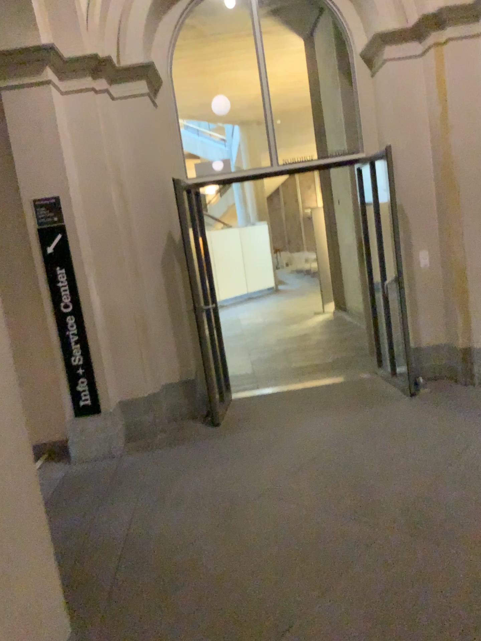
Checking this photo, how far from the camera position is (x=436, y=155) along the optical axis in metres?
4.67

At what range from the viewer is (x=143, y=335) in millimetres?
4590

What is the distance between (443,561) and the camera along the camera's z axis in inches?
97.6

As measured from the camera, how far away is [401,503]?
9.96 feet

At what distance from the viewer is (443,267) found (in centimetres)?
475

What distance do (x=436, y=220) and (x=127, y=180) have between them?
2.71m

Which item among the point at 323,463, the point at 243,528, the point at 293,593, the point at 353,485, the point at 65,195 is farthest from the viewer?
the point at 65,195

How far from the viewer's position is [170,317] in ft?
15.9

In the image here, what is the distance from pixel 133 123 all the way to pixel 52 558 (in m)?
3.63

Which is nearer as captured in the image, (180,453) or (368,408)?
(180,453)

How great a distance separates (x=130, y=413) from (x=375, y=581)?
2713 mm

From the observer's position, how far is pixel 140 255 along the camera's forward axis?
4633mm

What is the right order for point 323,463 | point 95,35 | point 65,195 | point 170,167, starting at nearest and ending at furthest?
1. point 323,463
2. point 65,195
3. point 95,35
4. point 170,167

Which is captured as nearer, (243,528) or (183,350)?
(243,528)

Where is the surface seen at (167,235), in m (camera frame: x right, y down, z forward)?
(-0.66, -0.72, 4.93)

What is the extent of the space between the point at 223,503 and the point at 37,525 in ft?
5.81

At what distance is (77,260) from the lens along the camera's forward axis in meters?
4.10

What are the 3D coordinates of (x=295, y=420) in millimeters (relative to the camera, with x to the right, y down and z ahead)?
(482, 919, 4602)

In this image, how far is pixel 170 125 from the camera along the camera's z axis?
16.2ft

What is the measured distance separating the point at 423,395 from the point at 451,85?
2.68m

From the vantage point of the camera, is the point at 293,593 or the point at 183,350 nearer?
the point at 293,593

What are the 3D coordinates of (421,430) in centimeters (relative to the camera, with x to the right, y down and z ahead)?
(137, 88, 405)

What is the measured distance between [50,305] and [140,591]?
99.2 inches
